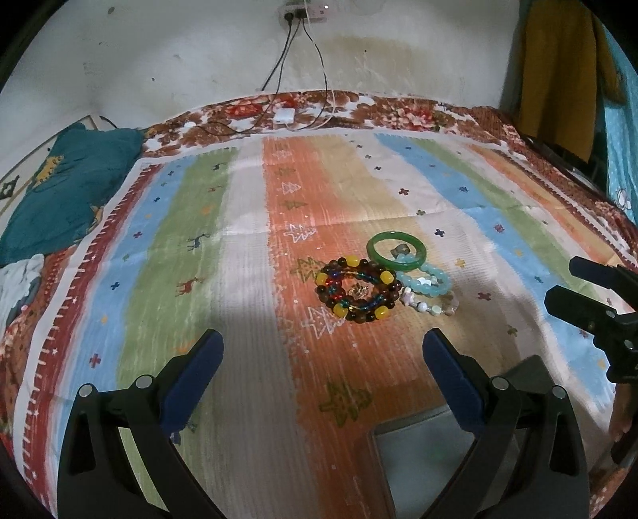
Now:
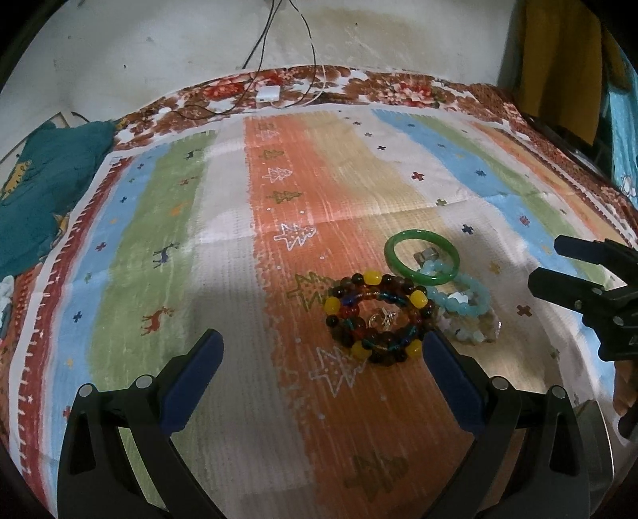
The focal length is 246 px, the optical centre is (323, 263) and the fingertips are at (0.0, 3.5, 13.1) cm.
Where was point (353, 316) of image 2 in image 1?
[337, 287]
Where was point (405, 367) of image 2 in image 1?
[374, 326]
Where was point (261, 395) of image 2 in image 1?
[264, 335]
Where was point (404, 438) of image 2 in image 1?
[369, 376]
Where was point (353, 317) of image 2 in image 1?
[337, 287]
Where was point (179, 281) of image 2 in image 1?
[209, 260]
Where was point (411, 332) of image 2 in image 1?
[378, 298]
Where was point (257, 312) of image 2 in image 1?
[267, 282]
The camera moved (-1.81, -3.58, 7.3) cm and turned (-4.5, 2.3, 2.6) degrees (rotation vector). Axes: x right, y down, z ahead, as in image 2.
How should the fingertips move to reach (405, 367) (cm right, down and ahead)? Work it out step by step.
Same point in image 1: (374, 326)
Lens distortion: too large to triangulate
Depth ≈ 15.9 cm
Right of the camera ≈ 6.0 cm
Down from the camera ≈ 7.5 cm
From the fingertips = (right, down, depth) - fingertips = (6.0, 7.5, 15.9) - (0.0, 3.5, 13.1) = (6.0, 4.0, 2.8) cm
Between the fingers? no
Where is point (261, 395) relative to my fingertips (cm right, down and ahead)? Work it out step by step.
Same point in image 1: (264, 335)
Lens distortion: too large to triangulate
Depth ≈ 14.2 cm
Right of the camera ≈ -4.1 cm
Down from the camera ≈ 8.7 cm
From the fingertips = (right, down, depth) - fingertips = (-4.1, 8.7, 14.2) - (0.0, 3.5, 13.1) = (-4.1, 5.2, 1.1) cm
Between the fingers? no
